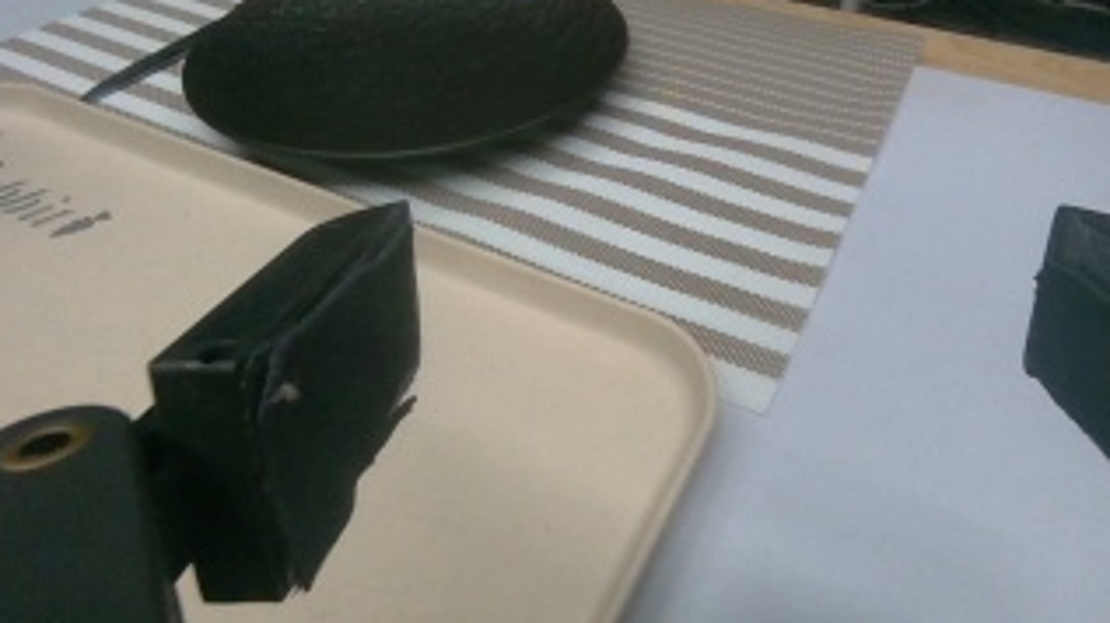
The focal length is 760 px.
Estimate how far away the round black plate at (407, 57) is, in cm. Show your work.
True size ~ 20.2 cm
Edge pixels: (187, 59), (618, 59)
Size in pixels = 618 - 187 = 431 px
Distance = focal length * true size / size in pixels = 760 * 20.2 / 431 = 35.6 cm
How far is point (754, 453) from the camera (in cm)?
22.0
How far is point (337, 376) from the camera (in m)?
0.072
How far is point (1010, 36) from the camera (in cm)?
185.5
